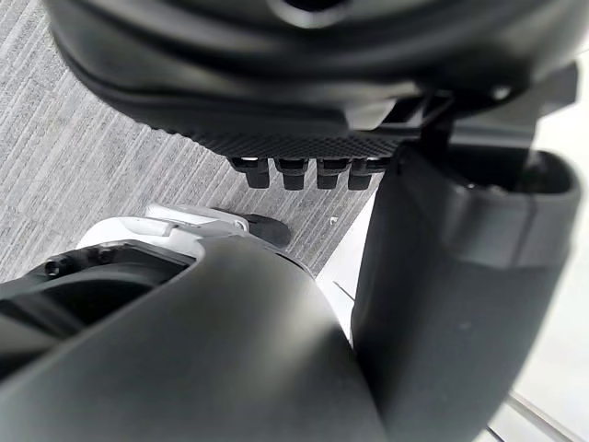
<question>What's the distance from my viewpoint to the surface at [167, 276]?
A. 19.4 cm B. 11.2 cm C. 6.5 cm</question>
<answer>B</answer>
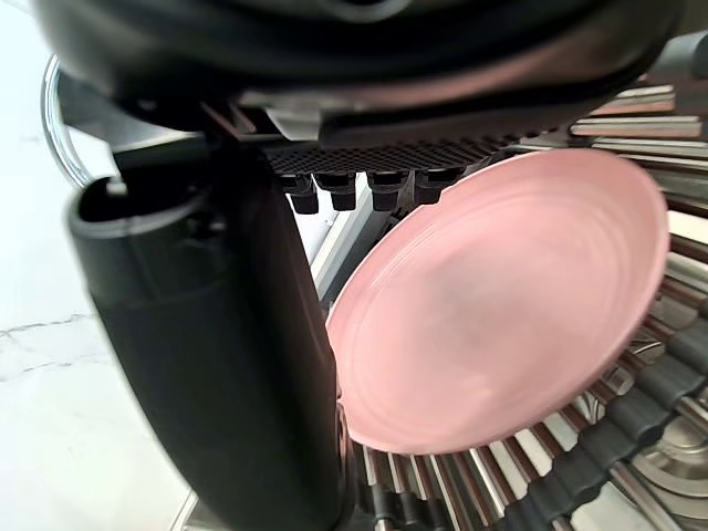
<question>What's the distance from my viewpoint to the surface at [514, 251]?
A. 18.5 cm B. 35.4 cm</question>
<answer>A</answer>
